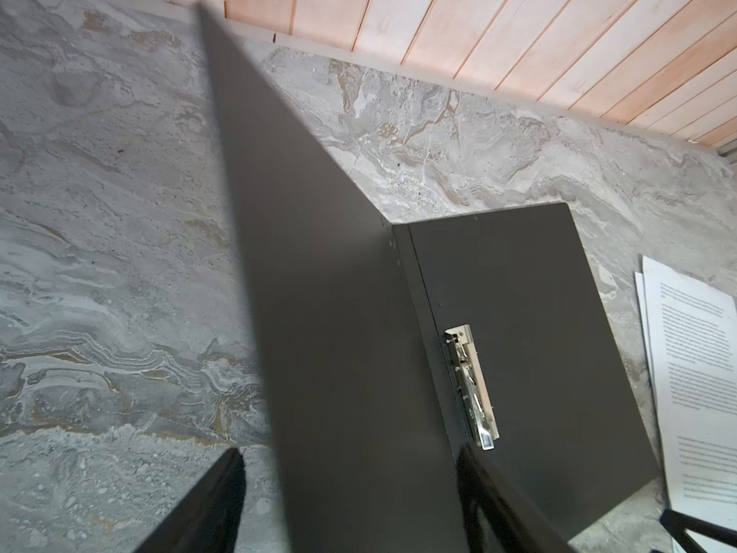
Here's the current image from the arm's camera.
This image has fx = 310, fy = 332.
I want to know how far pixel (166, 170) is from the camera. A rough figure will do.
~24 centimetres.
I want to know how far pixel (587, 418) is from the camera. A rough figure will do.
~34 centimetres.
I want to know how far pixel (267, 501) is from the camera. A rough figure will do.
~21 centimetres.
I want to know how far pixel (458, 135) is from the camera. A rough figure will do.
~37 centimetres.
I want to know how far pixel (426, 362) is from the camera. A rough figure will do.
~28 centimetres.
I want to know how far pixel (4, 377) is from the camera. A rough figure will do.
~17 centimetres.
